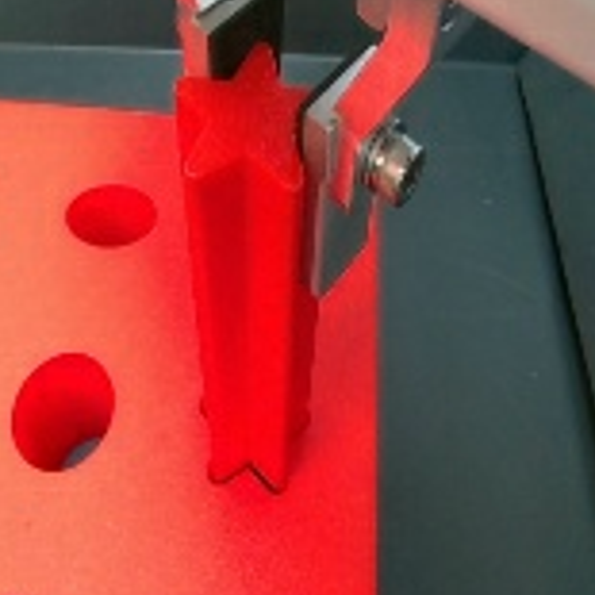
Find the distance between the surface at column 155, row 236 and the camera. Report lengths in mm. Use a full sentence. The depth of the surface at column 155, row 236 is 241 mm.
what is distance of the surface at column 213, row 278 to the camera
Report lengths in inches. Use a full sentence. The distance between the lens and the surface at column 213, row 278 is 5.5 in.
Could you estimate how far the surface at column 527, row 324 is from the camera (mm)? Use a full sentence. From the viewpoint of this photo, the surface at column 527, row 324 is 295 mm away.
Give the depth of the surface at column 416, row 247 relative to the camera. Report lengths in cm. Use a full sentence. The surface at column 416, row 247 sits 31.2 cm from the camera.
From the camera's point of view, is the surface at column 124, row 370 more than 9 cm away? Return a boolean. true
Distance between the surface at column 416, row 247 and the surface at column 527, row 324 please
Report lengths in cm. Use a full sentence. The distance separating the surface at column 416, row 247 and the surface at column 527, row 324 is roughly 6.0 cm.
